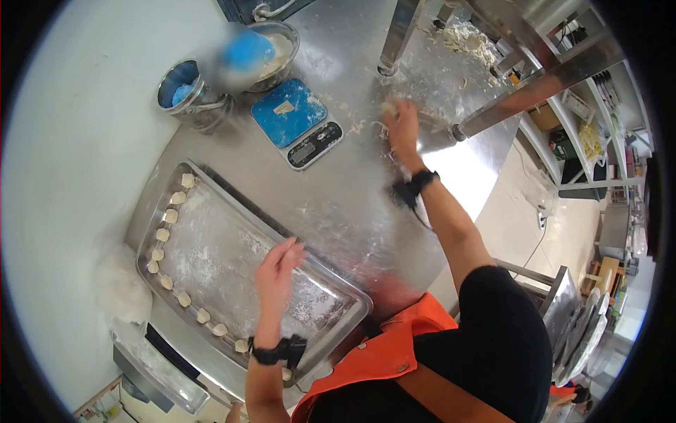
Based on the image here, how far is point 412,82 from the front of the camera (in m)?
0.475

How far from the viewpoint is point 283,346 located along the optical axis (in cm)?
29.5

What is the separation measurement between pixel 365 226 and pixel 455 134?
1.104ft

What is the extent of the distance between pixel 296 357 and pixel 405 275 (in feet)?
1.015

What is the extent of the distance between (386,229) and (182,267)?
53.5 centimetres

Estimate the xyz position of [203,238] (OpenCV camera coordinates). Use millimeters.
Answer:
(-319, 78, 473)

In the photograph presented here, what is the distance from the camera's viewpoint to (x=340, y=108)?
0.476 m

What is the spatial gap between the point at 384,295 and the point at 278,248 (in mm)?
287

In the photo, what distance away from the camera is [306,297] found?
474 mm

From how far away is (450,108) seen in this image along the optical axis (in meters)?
0.474

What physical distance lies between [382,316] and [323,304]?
0.151 meters

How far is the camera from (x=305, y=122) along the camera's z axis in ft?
1.465

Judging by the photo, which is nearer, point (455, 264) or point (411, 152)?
point (455, 264)

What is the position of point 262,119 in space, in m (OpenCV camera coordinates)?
(-0.154, -0.197, 0.443)

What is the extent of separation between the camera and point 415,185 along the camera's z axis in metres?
0.423

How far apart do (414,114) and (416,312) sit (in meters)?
0.444

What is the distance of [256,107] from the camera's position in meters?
0.442

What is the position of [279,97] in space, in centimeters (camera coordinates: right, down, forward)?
(-11.5, -25.0, 44.1)

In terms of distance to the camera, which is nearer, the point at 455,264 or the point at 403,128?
the point at 455,264

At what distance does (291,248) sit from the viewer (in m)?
0.357
